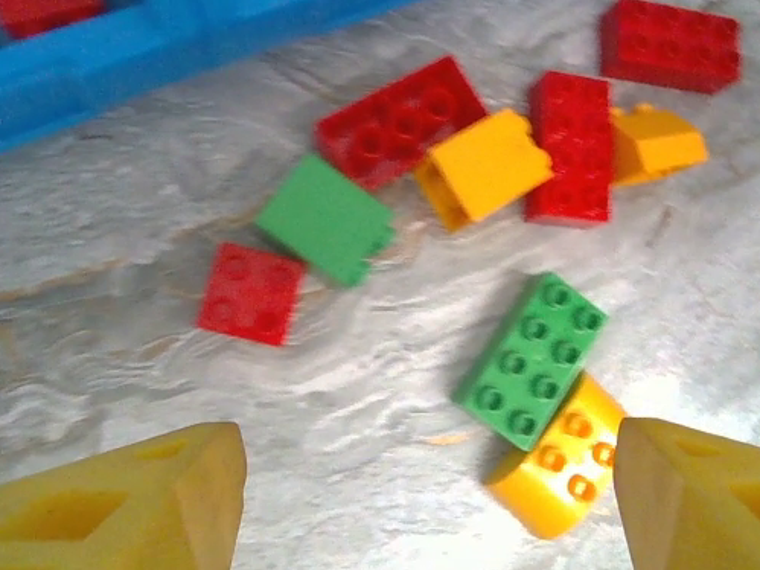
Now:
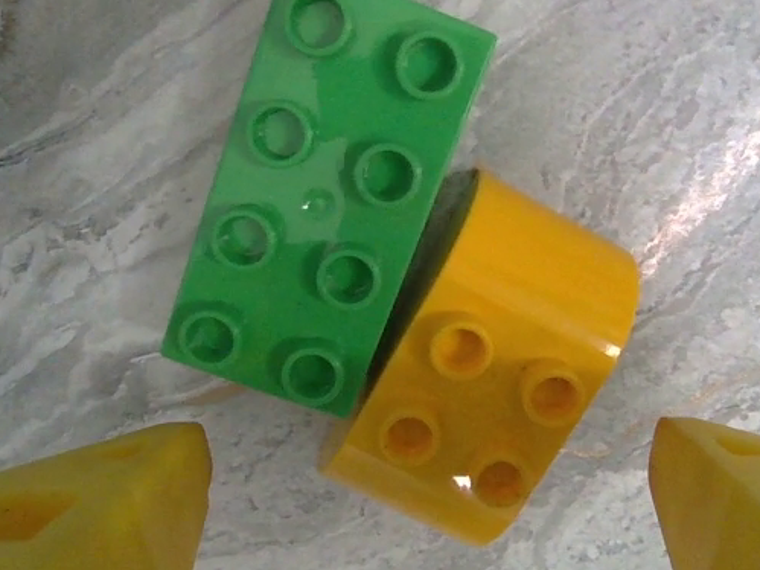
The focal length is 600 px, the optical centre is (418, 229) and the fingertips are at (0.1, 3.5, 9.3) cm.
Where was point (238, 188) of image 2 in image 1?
[515, 344]
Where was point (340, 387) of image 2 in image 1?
[538, 432]
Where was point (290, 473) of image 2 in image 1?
[465, 491]
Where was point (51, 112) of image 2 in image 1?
[416, 294]
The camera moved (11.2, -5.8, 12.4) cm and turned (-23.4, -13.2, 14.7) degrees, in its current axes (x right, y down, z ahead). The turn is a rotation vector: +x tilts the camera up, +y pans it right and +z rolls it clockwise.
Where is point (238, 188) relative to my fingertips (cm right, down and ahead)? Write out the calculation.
In image 1: (515, 344)
Lens distortion: small
Without the rotation = (515, 344) rotated by (23.4, 13.2, -14.7) degrees = (664, 46)
Disparity in x = 664 − 238 = 426 px
Pixels from centre = 664 − 418 = 246 px
Depth = (focal length × move right − pixels from centre × move ahead) / disparity = (600 × 11.2 − 246 × 12.4) / 426 = (6720 − 3050.4) / 426 = 3669.6 / 426 = 8.6 cm
Right of the camera = (x − centre x) × depth / focal length = (238 − 418) × 8.6 / 600 = -2.6 cm
Down from the camera = (y − centre y) × depth / focal length = (188 − 229) × 8.6 / 600 = -0.6 cm
Offset = (right, down, depth) − fingertips = (-2.6, -0.6, 8.6) − (0.1, 3.5, 9.3) = (-2.7, -4.1, -0.7) cm
Would the fingertips close on that exact spot? no
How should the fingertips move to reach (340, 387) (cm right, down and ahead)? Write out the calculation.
In image 1: (538, 432)
Lens distortion: small
Without the rotation = (538, 432) rotated by (23.4, 13.2, -14.7) degrees = (702, 130)
Disparity in x = 702 − 340 = 362 px
Pixels from centre = 702 − 418 = 284 px
Depth = (focal length × move right − pixels from centre × move ahead) / disparity = (600 × 11.2 − 284 × 12.4) / 362 = (6720 − 3521.6) / 362 = 3198.4 / 362 = 8.8 cm
Right of the camera = (x − centre x) × depth / focal length = (340 − 418) × 8.8 / 600 = -1.1 cm
Down from the camera = (y − centre y) × depth / focal length = (387 − 229) × 8.8 / 600 = 2.3 cm
Offset = (right, down, depth) − fingertips = (-1.1, 2.3, 8.8) − (0.1, 3.5, 9.3) = (-1.2, -1.2, -0.5) cm
Would the fingertips close on that exact spot? maybe
